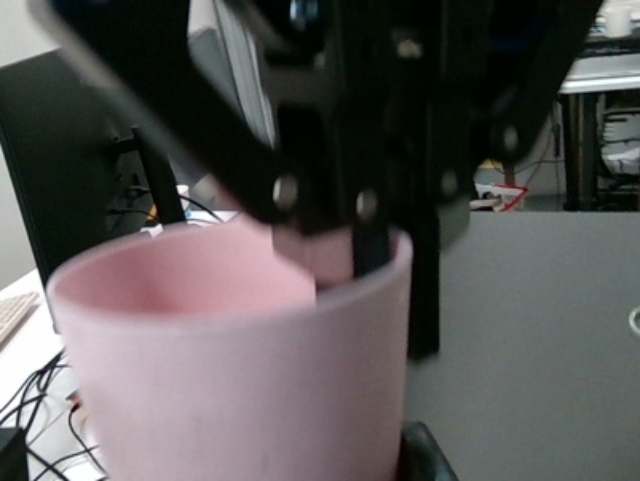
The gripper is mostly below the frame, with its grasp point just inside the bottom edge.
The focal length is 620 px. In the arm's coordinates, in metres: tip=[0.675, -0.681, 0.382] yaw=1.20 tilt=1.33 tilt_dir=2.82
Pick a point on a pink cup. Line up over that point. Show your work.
Pink cup: at (243, 392)
Going straight down, the gripper lands at: (212, 464)
Offset right in the picture: about 0.019 m
Offset up in the picture: about -0.042 m (measured in the arm's xy plane; from this camera angle, the point appears above the landing spot)
Picture right, in the arm's axes = (cos(yaw), sin(yaw)) = (cos(1.20), sin(1.20)) = (0.362, 0.932)
Picture up, in the arm's axes = (-sin(yaw), cos(yaw)) = (-0.932, 0.362)
Move = offset right * picture right + offset up * picture up = 0.019 * (0.362, 0.932) + (-0.042) * (-0.932, 0.362) = (0.046, 0.003) m
Target = tip + move = (0.675, -0.681) + (0.046, 0.003) = (0.721, -0.678) m
Distance to move = sqrt(0.046^2 + 0.003^2) = 0.046 m
Lined up before moving (within 0.02 m)? 0.046 >= 0.02, so no
